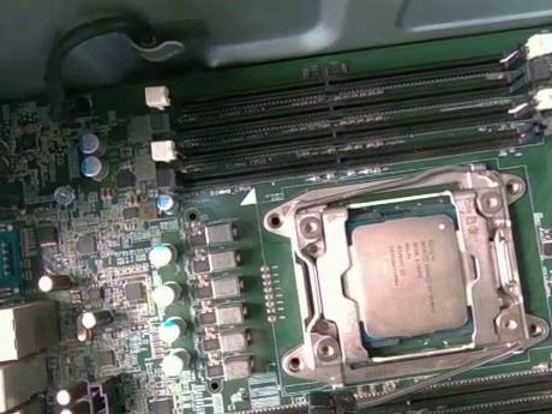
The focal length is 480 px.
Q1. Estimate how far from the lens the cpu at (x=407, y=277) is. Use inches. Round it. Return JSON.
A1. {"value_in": 7}

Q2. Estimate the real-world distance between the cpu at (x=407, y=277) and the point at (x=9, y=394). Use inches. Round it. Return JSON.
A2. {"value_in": 6}

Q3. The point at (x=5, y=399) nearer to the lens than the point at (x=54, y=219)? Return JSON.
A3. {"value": true}

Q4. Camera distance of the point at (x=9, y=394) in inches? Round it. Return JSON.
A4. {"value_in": 6}

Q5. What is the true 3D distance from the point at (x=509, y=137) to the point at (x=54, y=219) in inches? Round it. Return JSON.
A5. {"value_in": 7}

